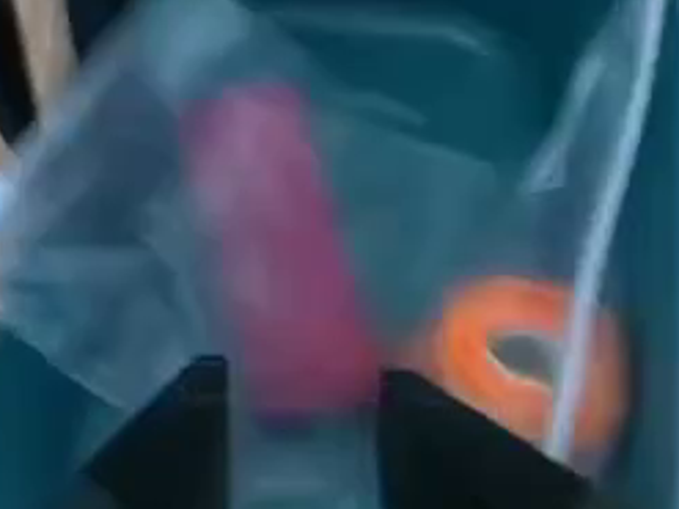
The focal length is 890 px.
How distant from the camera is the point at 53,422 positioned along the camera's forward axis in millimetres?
286

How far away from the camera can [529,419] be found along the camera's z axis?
0.215m

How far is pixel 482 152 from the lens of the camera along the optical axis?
36.4 cm

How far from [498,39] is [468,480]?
1.060ft

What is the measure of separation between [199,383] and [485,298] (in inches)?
5.57

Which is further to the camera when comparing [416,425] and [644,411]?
[644,411]

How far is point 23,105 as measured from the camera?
270mm

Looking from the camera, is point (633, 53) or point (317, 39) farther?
point (317, 39)

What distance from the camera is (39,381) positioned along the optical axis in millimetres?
280

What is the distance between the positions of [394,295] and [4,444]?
0.153 metres

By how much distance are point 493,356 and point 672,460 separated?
0.046 metres

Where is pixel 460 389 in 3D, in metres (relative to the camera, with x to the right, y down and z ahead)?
(0.028, 0.032, 0.221)

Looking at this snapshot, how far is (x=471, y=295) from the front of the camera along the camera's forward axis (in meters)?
0.232

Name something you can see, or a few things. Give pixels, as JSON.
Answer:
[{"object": "clear plastic bag", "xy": [116, 215]}]

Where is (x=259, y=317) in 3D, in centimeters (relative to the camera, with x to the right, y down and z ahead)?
(-2.6, 2.0, 28.4)

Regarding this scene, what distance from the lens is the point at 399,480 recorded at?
0.318ft

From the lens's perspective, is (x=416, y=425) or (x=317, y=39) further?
(x=317, y=39)

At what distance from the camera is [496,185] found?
0.357 meters
